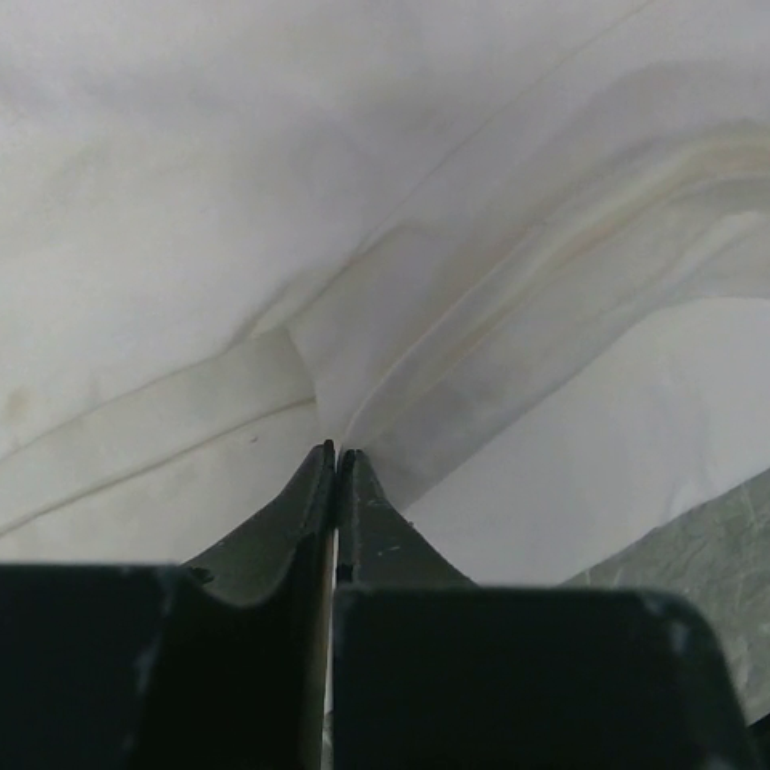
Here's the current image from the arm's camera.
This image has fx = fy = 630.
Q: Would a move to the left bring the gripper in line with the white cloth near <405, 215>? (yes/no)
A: no
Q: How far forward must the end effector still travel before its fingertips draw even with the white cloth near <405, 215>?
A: 0.067 m
